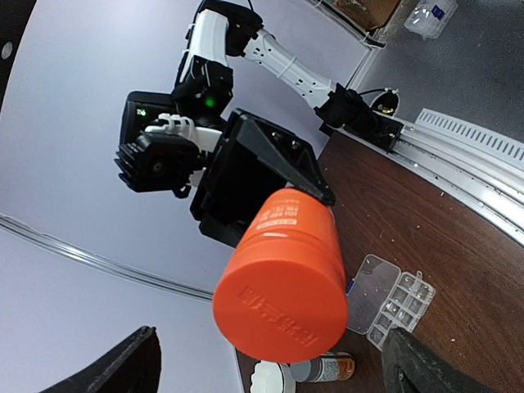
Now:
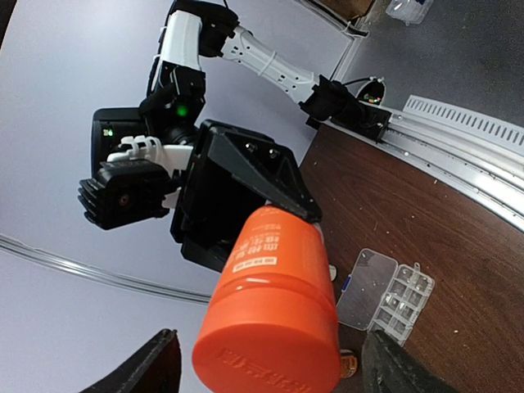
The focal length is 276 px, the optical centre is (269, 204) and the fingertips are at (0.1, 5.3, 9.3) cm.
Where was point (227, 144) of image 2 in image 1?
[255, 130]
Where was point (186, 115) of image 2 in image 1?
[213, 106]
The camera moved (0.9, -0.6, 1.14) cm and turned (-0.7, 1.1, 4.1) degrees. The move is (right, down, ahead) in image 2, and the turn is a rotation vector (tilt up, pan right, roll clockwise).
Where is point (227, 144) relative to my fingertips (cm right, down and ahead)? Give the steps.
In image 1: (255, 130)
Lens distortion: small
Without the rotation = (255, 130) rotated by (0.7, -1.1, -4.1) degrees = (244, 128)
Shift in x = 244 - 227 = 17 px
Pixels from centre = 244 - 269 = -25 px
Depth = (focal length · move right - pixels from centre · move ahead) / shift = (276 · 0.9 - (-25) · 1.14) / 17 = (248.4 - (-28.5)) / 17 = 276.9 / 17 = 16.3 cm
Right of the camera = (x - centre x) · depth / focal length = (227 - 269) · 16.3 / 276 = -2.5 cm
Down from the camera = (y - centre y) · depth / focal length = (144 - 204) · 16.3 / 276 = -3.5 cm
Offset = (right, down, depth) - fingertips = (-2.5, -3.5, 16.3) - (0.1, 5.3, 9.3) = (-2.6, -8.8, 7.0) cm
Between the fingers? no
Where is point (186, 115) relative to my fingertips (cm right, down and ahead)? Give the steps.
In image 1: (213, 106)
Lens distortion: too large to triangulate
Depth ≈ 26.9 cm
Right of the camera ≈ -8.7 cm
Down from the camera ≈ -9.4 cm
Offset = (right, down, depth) - fingertips = (-8.7, -9.4, 26.9) - (0.1, 5.3, 9.3) = (-8.8, -14.7, 17.6) cm
Between the fingers? no
